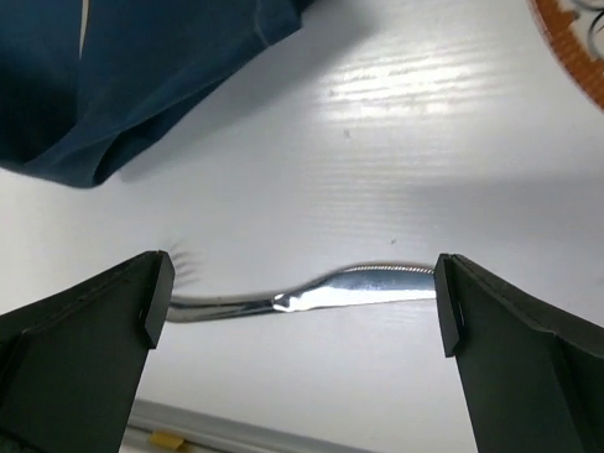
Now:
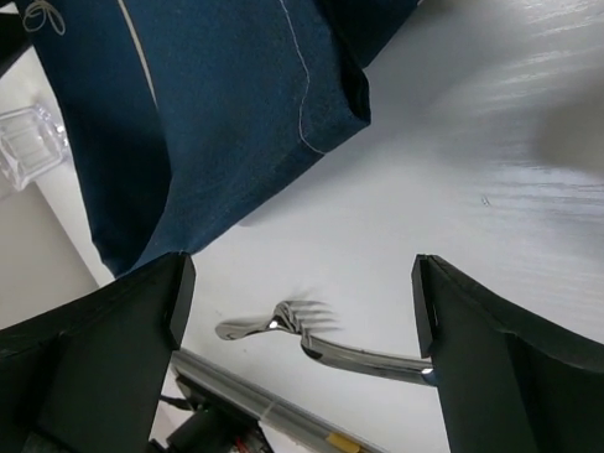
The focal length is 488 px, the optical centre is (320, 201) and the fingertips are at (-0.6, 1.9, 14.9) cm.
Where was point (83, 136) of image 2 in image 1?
out of view
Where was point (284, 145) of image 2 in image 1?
[240, 34]
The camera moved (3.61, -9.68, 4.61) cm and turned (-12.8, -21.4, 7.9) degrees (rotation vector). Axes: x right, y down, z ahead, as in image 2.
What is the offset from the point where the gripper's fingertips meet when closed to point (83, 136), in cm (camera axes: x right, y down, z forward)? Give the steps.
In image 1: out of view, so can't triangulate
Estimated depth ≈ 31.8 cm
Right of the camera ≈ -15.6 cm
Down from the camera ≈ -4.3 cm
Offset = (right, down, depth) - fingertips = (-15.6, -4.3, 31.8) - (-0.6, 1.9, 14.9) = (-15.0, -6.2, 16.9) cm
If I closed now, would that point be between the fingertips? no
